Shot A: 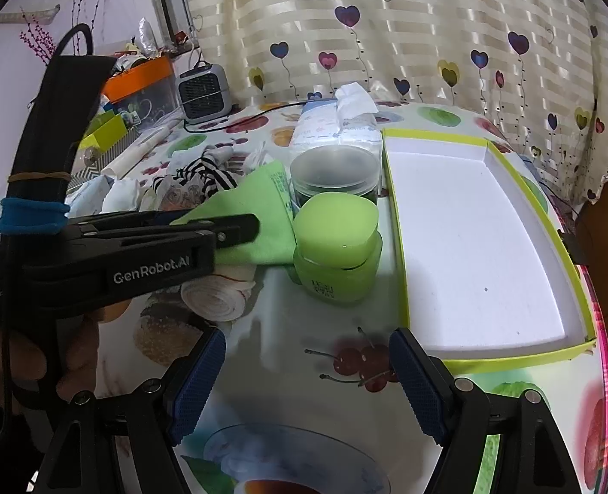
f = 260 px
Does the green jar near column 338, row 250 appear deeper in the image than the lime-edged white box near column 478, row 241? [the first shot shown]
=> no
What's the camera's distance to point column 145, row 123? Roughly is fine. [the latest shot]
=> 657 millimeters
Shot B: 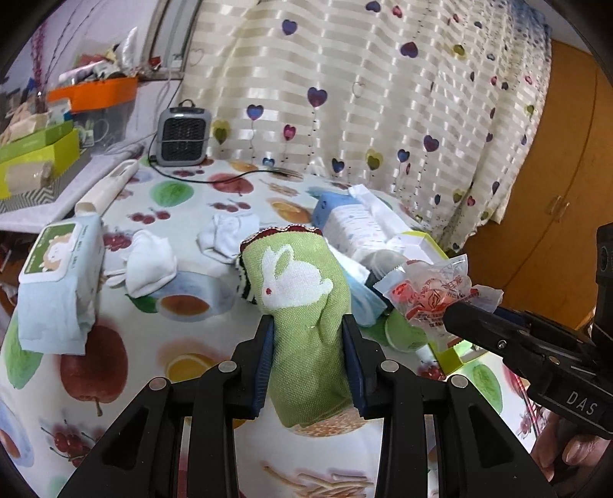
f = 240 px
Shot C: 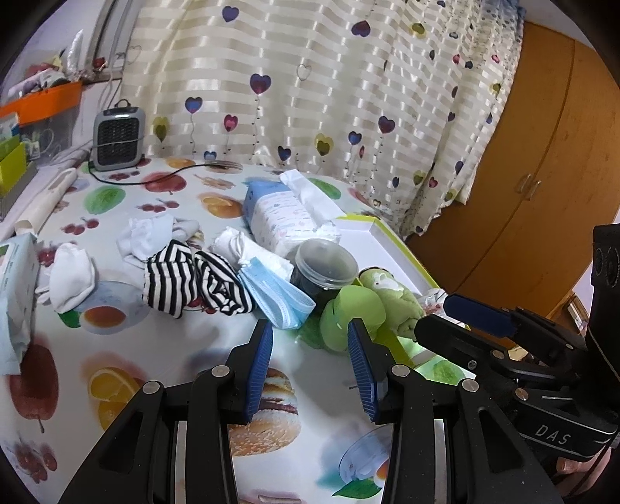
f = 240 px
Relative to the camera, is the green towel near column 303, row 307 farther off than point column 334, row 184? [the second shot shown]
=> no
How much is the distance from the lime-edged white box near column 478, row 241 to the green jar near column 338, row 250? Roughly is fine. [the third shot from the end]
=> 148 millimeters
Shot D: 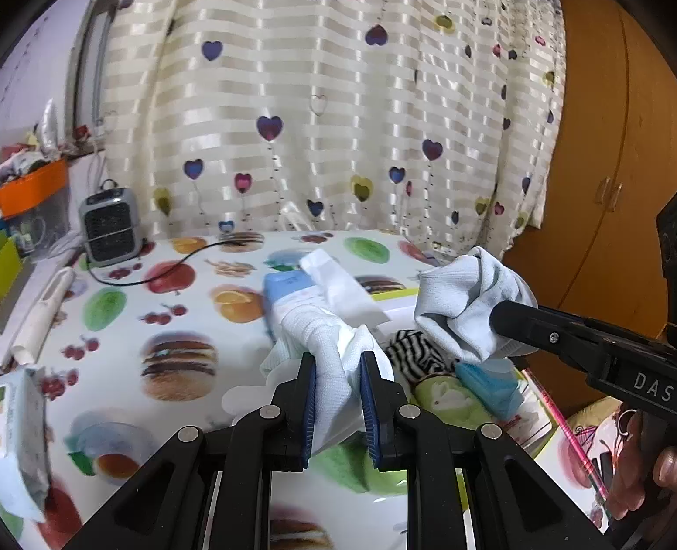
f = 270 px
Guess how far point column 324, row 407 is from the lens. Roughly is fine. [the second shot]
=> 94 millimeters
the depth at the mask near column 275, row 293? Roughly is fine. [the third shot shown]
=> 217 millimeters
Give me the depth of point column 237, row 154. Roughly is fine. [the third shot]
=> 626 millimeters
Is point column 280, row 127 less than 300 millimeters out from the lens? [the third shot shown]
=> no
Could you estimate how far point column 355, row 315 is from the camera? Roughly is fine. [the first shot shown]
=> 173 millimeters
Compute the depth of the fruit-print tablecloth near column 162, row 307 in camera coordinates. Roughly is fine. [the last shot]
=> 312 millimeters
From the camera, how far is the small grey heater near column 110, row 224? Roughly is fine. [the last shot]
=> 332 millimeters
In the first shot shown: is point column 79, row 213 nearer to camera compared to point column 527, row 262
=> no
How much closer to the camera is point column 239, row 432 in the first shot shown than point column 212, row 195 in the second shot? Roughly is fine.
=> 261 millimeters
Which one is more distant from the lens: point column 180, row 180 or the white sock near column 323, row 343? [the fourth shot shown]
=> point column 180, row 180
